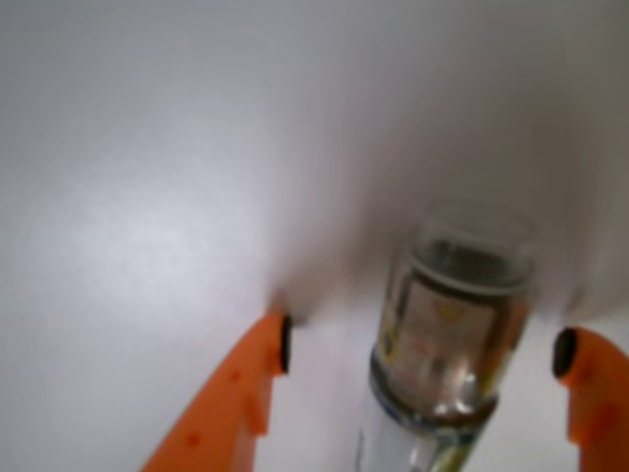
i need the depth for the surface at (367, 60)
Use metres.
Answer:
0.082m
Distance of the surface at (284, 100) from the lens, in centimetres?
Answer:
8.7cm
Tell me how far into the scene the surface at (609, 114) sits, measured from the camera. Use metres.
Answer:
0.081m
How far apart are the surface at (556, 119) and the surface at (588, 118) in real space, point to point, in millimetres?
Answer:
8mm
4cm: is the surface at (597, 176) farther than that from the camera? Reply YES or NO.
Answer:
YES
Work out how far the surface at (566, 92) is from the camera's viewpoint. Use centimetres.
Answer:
8.0cm
